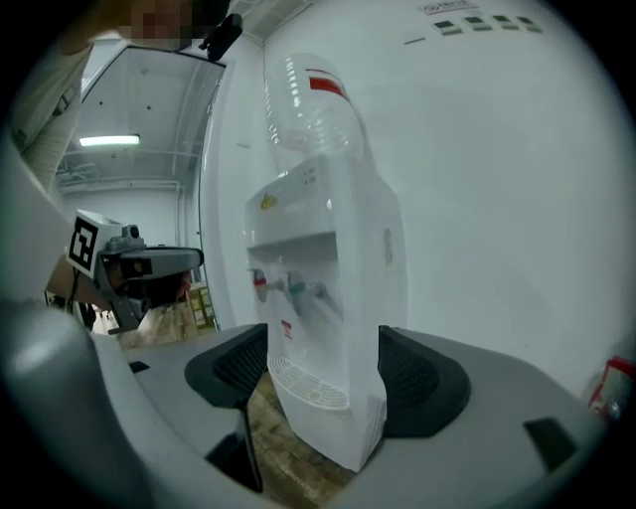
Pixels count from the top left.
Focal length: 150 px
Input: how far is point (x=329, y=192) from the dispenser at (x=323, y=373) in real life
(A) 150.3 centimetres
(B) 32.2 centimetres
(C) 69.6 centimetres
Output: (B) 32.2 centimetres
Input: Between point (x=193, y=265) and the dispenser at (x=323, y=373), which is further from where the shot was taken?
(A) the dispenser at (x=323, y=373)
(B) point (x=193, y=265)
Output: (A) the dispenser at (x=323, y=373)
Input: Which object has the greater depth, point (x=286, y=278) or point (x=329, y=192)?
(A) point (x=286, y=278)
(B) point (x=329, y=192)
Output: (A) point (x=286, y=278)
